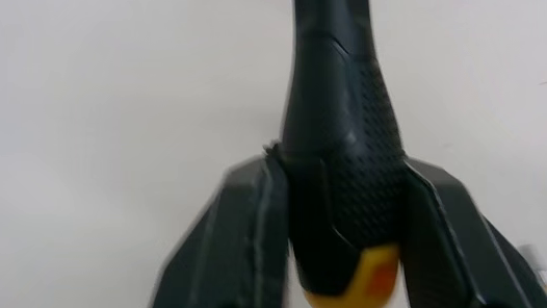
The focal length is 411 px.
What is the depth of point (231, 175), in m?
0.073
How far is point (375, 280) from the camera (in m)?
0.080
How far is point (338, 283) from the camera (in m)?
0.080
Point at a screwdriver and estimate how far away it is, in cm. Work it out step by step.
Location: (336, 103)
Edge pixels: (283, 119), (391, 105)
Apparent size = √((391 − 283)² + (119 − 105)²) = 109 px
Physical size ≈ 2.2 cm
Depth = focal length × physical size / apparent size = 411 × 2.2 / 109 = 8.3 cm
